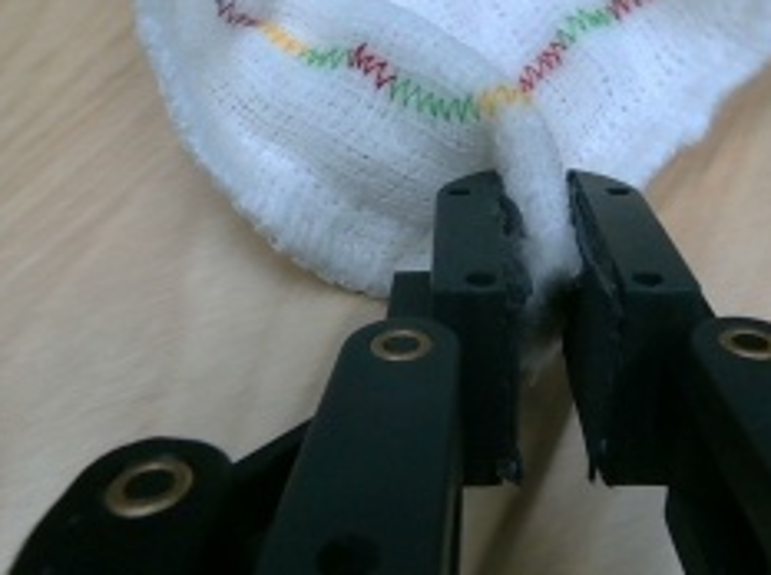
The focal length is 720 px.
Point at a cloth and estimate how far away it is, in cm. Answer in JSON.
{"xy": [428, 21], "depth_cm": 11.7}
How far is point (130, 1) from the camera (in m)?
0.129
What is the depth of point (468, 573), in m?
0.095
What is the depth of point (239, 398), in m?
0.102
